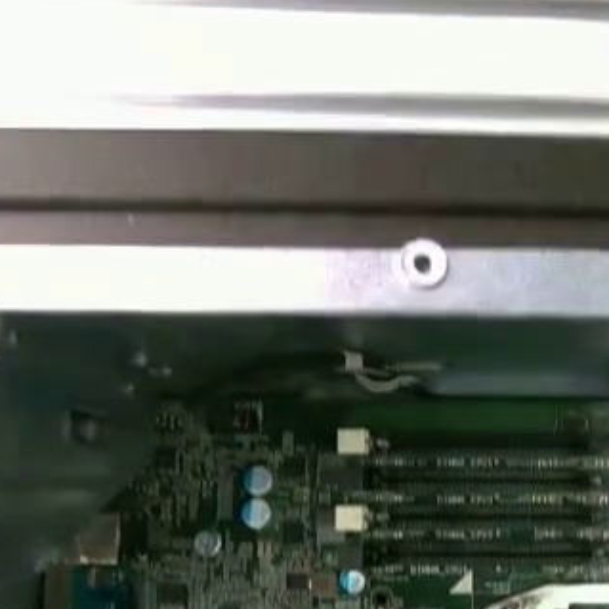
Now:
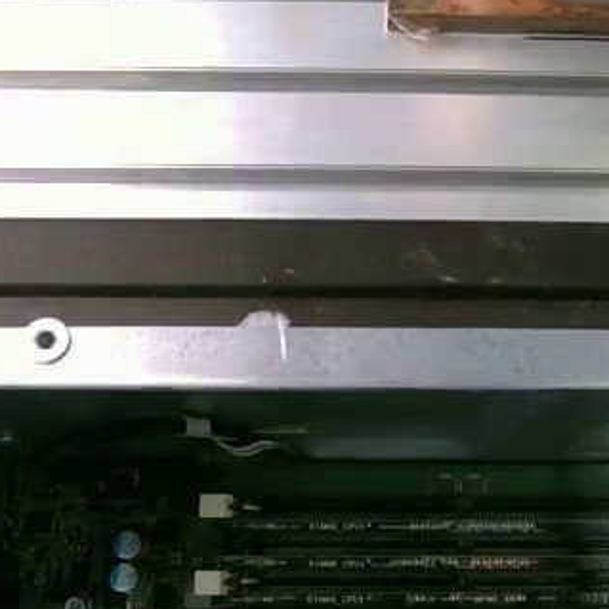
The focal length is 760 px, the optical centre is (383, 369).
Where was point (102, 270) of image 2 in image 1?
[480, 189]
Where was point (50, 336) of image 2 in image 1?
[426, 260]
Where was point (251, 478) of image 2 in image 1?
[380, 413]
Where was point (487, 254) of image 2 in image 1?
out of view
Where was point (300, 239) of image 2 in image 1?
out of view
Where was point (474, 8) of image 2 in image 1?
out of view
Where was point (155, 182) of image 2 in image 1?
[260, 108]
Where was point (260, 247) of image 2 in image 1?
out of view
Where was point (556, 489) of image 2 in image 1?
out of view
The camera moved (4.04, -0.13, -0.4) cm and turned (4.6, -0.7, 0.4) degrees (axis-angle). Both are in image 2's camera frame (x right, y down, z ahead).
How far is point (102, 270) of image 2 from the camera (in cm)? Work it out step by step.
Match in image 1: (480, 189)
Lens distortion: small
Without the rotation = (480, 189) rotated by (-4.6, 0.7, -0.4) degrees = (487, 251)
Shift in x = 487 - 102 = 385 px
Pixels from centre = 487 - 383 = 104 px
Depth = (focal length * move right - pixels from centre * move ahead) / shift = (760 * 4.04 - 104 * (-0.4)) / 385 = (3070.4 - (-41.6)) / 385 = 3112 / 385 = 8.1 cm
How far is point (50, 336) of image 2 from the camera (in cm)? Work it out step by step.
Match in image 1: (426, 260)
Lens distortion: small
Without the rotation = (426, 260) rotated by (-4.6, 0.7, -0.4) degrees = (434, 321)
Shift in x = 434 - 50 = 384 px
Pixels from centre = 434 - 383 = 51 px
Depth = (focal length * move right - pixels from centre * move ahead) / shift = (760 * 4.04 - 51 * (-0.4)) / 384 = (3070.4 - (-20.4)) / 384 = 3090.8 / 384 = 8.0 cm
